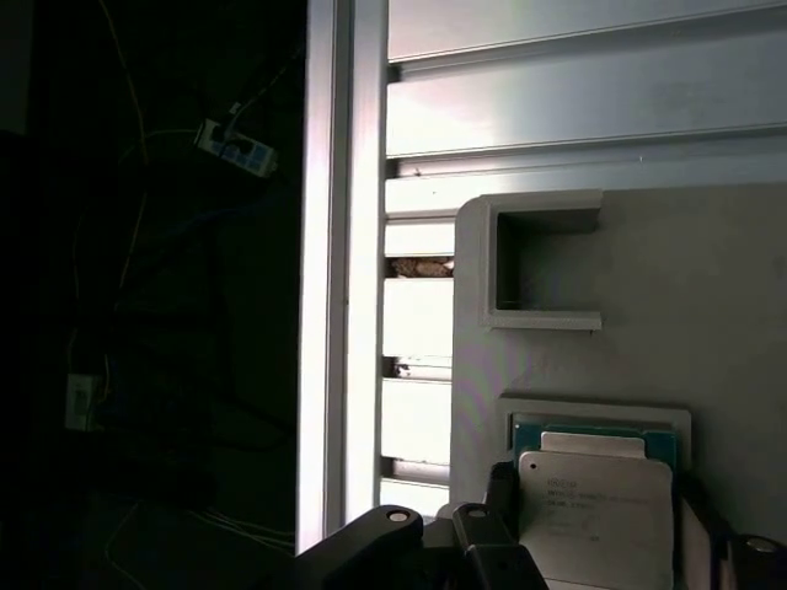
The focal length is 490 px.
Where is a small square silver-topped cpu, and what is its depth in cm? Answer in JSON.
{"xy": [597, 525], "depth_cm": 15.2}
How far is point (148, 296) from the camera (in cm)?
141.3
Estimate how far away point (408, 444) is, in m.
0.206
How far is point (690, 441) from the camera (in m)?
0.145
